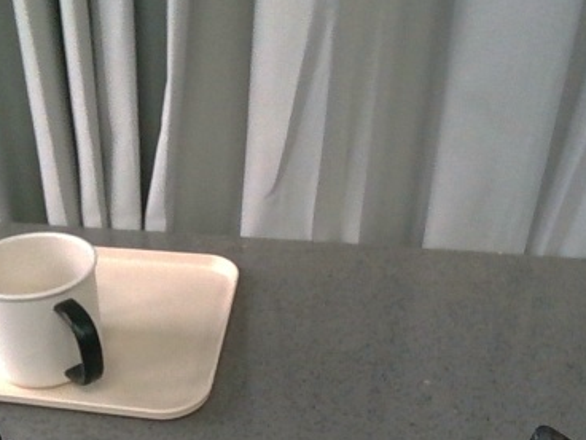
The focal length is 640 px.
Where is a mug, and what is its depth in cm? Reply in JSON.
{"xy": [34, 308], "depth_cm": 42.3}
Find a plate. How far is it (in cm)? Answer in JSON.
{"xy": [166, 329], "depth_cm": 53.8}
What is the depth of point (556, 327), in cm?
53.6
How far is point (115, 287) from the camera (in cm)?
59.8
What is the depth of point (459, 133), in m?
0.576
